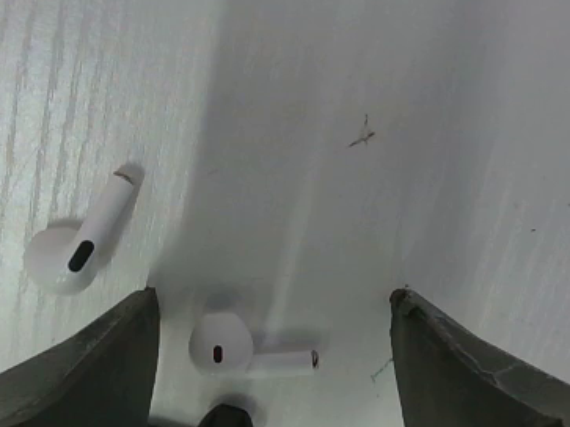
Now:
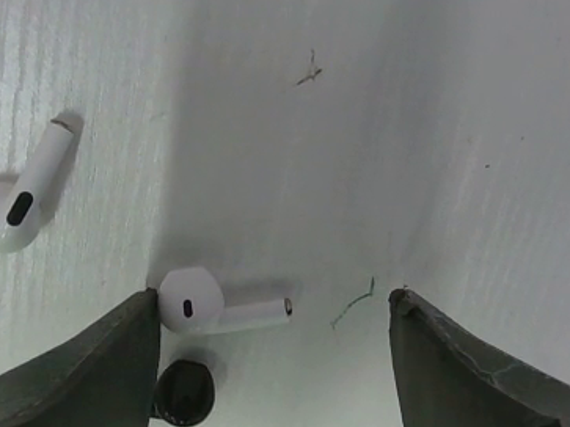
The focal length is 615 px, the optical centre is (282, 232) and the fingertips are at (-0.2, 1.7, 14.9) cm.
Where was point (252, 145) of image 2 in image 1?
[301, 201]
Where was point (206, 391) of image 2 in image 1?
out of view
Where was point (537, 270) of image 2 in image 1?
out of view
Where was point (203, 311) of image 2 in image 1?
[232, 357]
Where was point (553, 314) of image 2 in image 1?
out of view
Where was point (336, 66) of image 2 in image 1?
[388, 130]
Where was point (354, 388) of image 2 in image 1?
out of view
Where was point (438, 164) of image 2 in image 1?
[483, 226]
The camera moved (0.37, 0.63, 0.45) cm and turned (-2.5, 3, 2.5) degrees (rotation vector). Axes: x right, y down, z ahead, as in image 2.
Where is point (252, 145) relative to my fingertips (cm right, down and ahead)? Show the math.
In image 1: (301, 201)
Lens distortion: small
With the camera's turn undone = (301, 201) rotated by (2.5, -3, -2.5) degrees = (267, 174)
Parallax in y = 174 - 145 = 29 px
Pixels from centre = 174 - 232 = -58 px
Depth = (focal length · move down - pixels from centre · move ahead) / parallax = (615 · 0.63 - (-58) · 0.45) / 29 = (387.45 - (-26.1)) / 29 = 413.55 / 29 = 14.3 cm
Right of the camera = (x - centre x) · depth / focal length = (252 - 282) · 14.3 / 615 = -0.7 cm
Down from the camera = (y - centre y) · depth / focal length = (145 - 232) · 14.3 / 615 = -2.0 cm
From the fingertips = (right, down, depth) - fingertips = (-0.7, -2.0, 14.3) - (-0.2, 1.7, 14.9) = (-0.5, -3.7, -0.6) cm
Between the fingers? no
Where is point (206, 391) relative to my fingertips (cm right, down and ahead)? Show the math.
In image 1: out of view, so can't triangulate
Depth by eye ≈ 15.4 cm
Right of the camera = (x - centre x) · depth / focal length = (206 - 282) · 15.4 / 615 = -1.9 cm
Down from the camera = (y - centre y) · depth / focal length = (391 - 232) · 15.4 / 615 = 4.0 cm
From the fingertips = (right, down, depth) - fingertips = (-1.9, 4.0, 15.4) - (-0.2, 1.7, 14.9) = (-1.7, 2.3, 0.5) cm
Between the fingers? no
